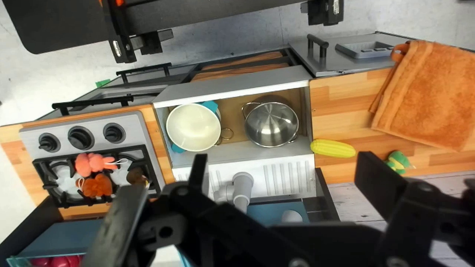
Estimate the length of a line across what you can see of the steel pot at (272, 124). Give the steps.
Physical size: about 12.0 cm
Edges: (244, 125), (297, 116)
Apparent size = sqrt((297 - 244)^2 + (125 - 116)^2) = 54 px
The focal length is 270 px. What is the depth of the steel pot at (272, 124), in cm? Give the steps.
Distance from the camera = focal length * physical size / apparent size = 270 * 12.0 / 54 = 60.0 cm
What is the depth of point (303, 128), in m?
0.658
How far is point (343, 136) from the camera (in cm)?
56.8
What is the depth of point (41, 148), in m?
0.610
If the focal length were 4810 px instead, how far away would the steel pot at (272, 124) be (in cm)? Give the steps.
Distance from the camera = focal length * physical size / apparent size = 4810 * 12.0 / 54 = 1068.9 cm
